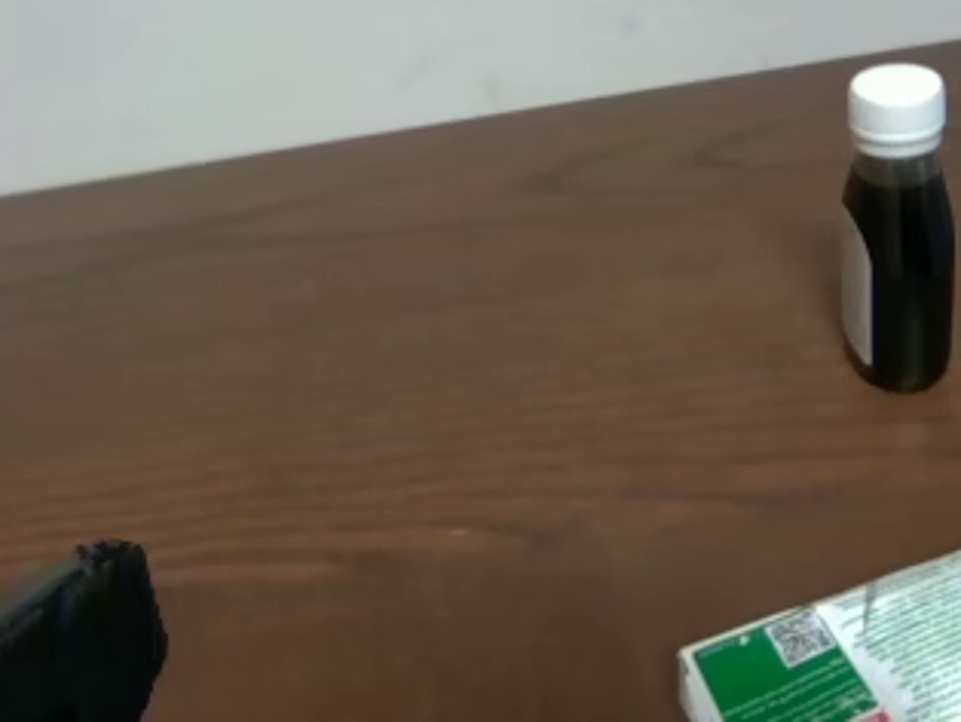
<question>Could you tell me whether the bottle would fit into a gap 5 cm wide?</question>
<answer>Yes</answer>
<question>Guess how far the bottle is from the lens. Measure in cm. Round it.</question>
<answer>33 cm</answer>
